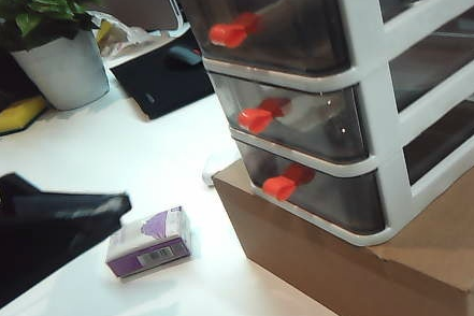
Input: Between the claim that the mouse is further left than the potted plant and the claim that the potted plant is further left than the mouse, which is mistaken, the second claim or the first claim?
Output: the first claim
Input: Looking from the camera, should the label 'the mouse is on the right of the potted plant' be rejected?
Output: no
